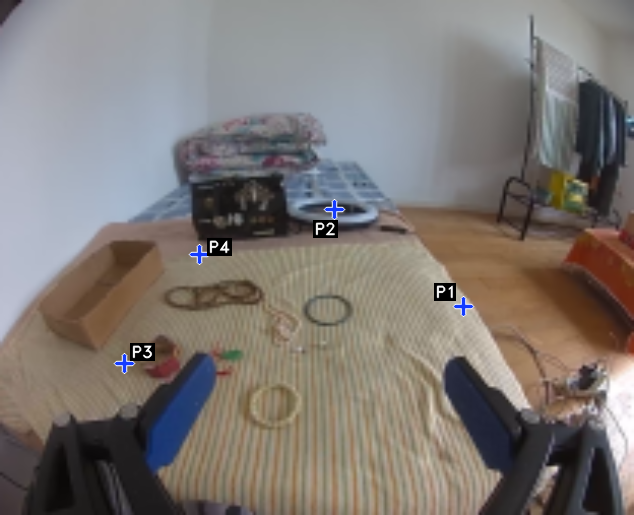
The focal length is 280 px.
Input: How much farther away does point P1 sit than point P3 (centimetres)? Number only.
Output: 12.1
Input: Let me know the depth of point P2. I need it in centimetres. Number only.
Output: 83.3
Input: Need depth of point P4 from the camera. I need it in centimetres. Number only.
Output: 59.4
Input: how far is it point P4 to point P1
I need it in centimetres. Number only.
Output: 55.7
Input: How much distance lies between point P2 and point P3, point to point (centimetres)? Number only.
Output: 68.8
